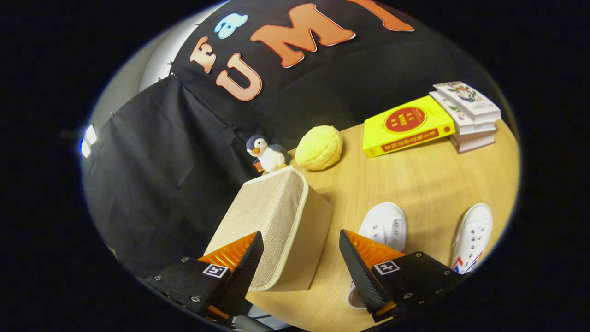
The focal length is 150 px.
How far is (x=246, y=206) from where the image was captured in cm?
27.1

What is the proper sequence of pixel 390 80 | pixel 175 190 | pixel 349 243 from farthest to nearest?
pixel 175 190 → pixel 390 80 → pixel 349 243

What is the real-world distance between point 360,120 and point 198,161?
1039 mm

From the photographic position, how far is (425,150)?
279 millimetres

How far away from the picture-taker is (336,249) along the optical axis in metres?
0.258

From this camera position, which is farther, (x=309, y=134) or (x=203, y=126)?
(x=203, y=126)

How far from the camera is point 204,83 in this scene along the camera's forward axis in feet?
2.286

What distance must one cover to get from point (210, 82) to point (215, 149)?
571mm

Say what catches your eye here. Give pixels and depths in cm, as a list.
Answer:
- beige fabric storage box (276, 226): 20.1 cm
- wooden table (415, 180): 25.5 cm
- small plush penguin (266, 153): 63.8 cm
- yellow book (405, 125): 30.1 cm
- yellow round plush (319, 147): 42.5 cm

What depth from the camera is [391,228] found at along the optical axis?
187 millimetres

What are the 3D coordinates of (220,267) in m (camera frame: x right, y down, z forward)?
(-0.051, 0.069, 0.066)

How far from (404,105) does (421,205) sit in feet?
1.158

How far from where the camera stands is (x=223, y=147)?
1.008m

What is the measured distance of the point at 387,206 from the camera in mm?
222

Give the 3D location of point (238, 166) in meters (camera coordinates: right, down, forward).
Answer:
(-0.458, -0.050, 1.071)

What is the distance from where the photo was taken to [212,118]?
928 mm

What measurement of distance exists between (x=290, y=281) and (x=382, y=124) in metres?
0.489

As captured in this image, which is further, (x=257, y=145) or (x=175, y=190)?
(x=175, y=190)
